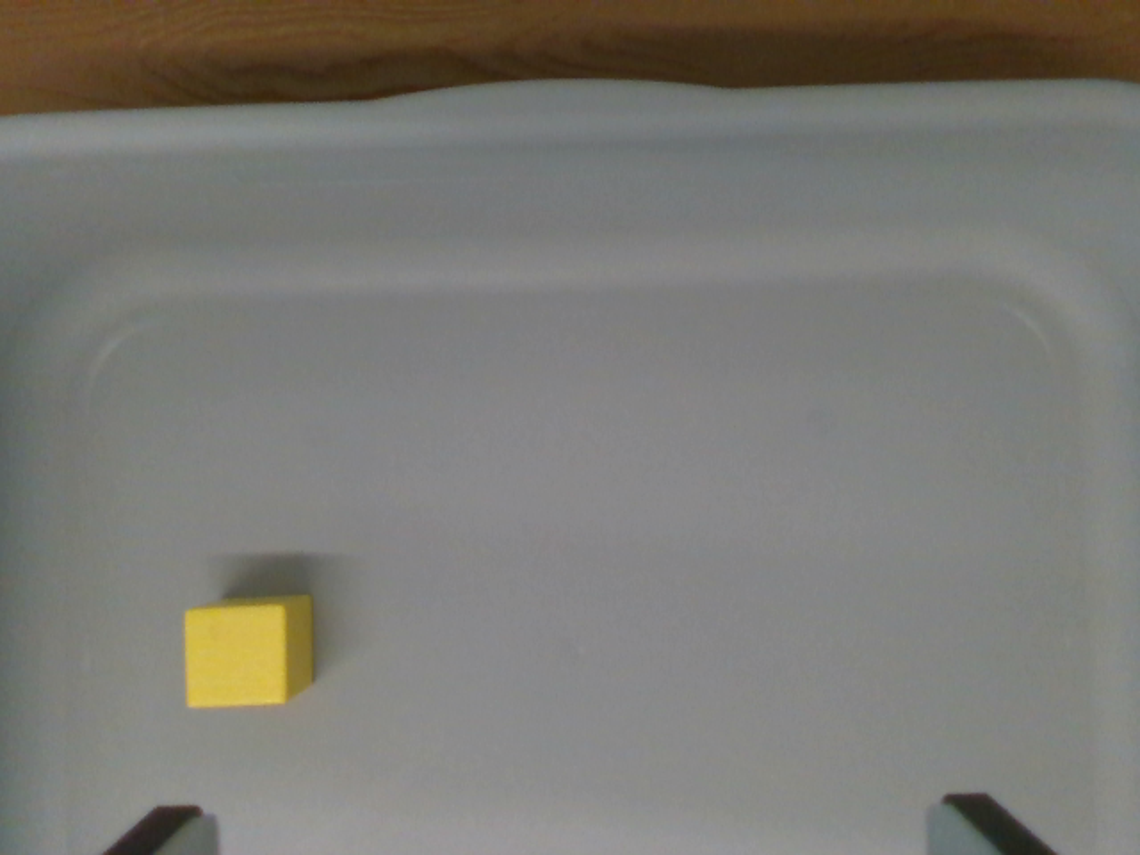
Q1. Does the small yellow cube seen at column 248, row 652 surpass 10cm in width? Answer yes or no.
A1. no

Q2. How far off is the pale grey tray seen at column 588, row 196 from the small yellow cube seen at column 248, row 652? [cm] Leave out the unit.
A2. 25.5

